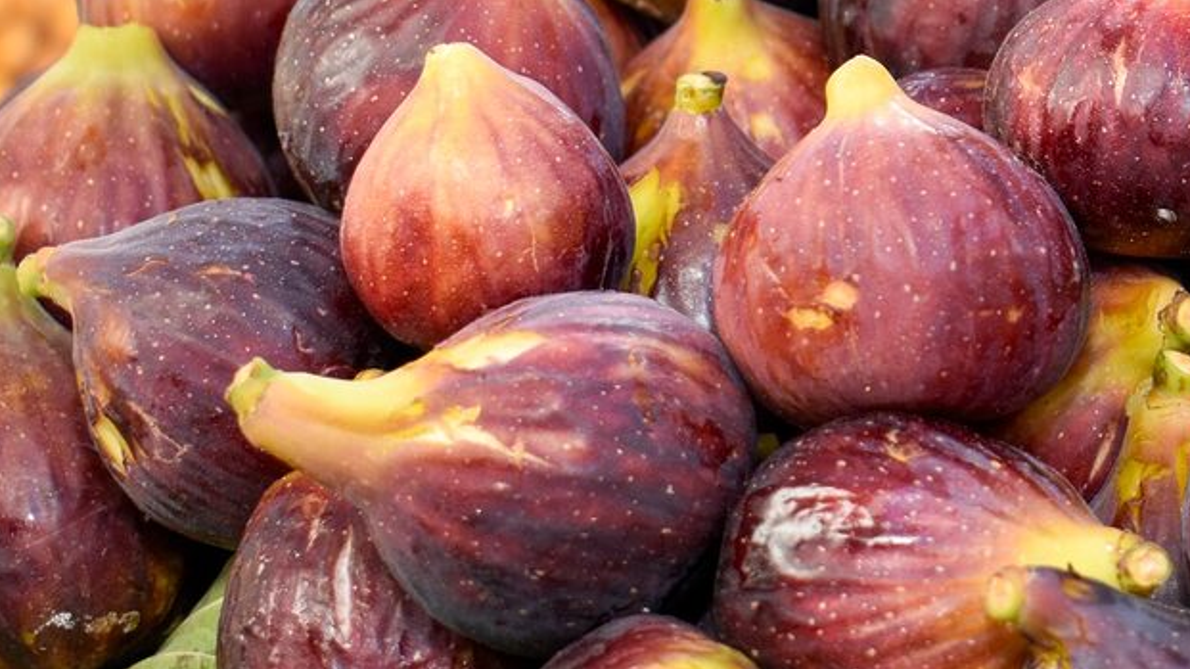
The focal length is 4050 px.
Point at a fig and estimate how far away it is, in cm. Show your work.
Location: (526, 464)
Edge pixels: (242, 432), (746, 464)
Span in the image = sqrt((746 - 242)**2 + (464 - 432)**2) = 505 px
Physical span ~ 7.0 cm
Depth = focal length * physical span / span in the image = 4050 * 7.0 / 505 = 56.1 cm
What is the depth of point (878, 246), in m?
0.573
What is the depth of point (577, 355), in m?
0.563
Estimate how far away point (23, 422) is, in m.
0.608
